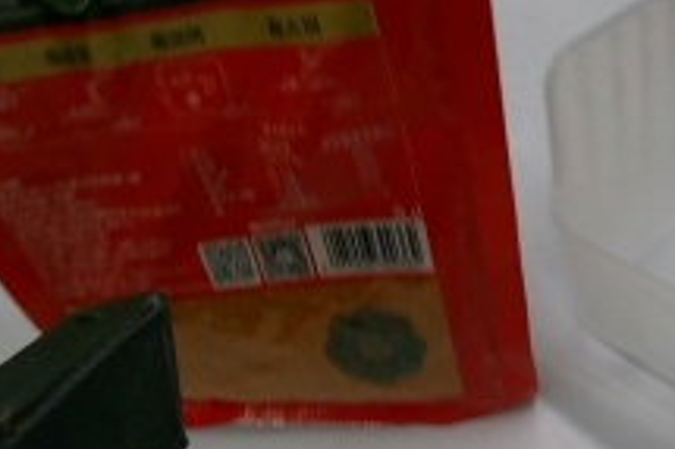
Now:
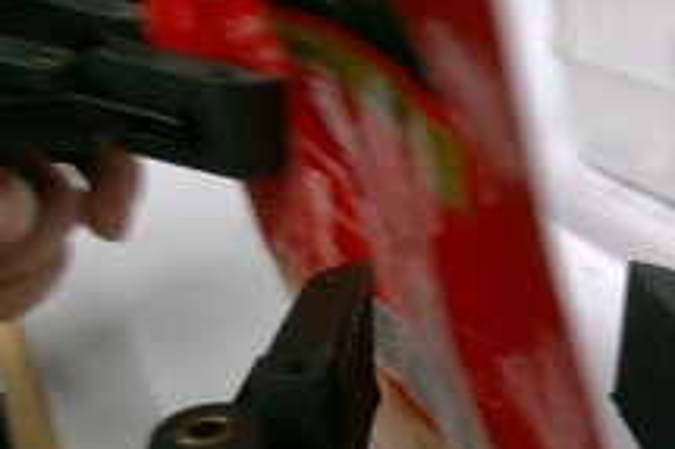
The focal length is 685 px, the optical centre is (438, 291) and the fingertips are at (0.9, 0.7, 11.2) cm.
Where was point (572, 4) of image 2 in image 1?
[572, 161]
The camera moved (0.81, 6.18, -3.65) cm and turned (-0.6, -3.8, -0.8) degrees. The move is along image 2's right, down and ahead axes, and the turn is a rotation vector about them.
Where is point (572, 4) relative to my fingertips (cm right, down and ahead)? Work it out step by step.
Match in image 1: (572, 161)
Lens distortion: small
Without the rotation = (572, 161) rotated by (0.6, 3.8, 0.8) degrees = (622, 154)
Shift in y = 154 - 4 = 150 px
Pixels from centre = 154 - 291 = -137 px
Depth = (focal length * move down - pixels from centre * move ahead) / shift = (685 * 6.18 - (-137) * (-3.65)) / 150 = (4233.3 - 500.05) / 150 = 3733.25 / 150 = 24.9 cm
Right of the camera = (x - centre x) * depth / focal length = (572 - 438) * 24.9 / 685 = 4.9 cm
Down from the camera = (y - centre y) * depth / focal length = (4 - 291) * 24.9 / 685 = -10.4 cm
Offset = (right, down, depth) - fingertips = (4.9, -10.4, 24.9) - (0.9, 0.7, 11.2) = (4.0, -11.1, 13.7) cm
Would closing now pinch that exact spot? no
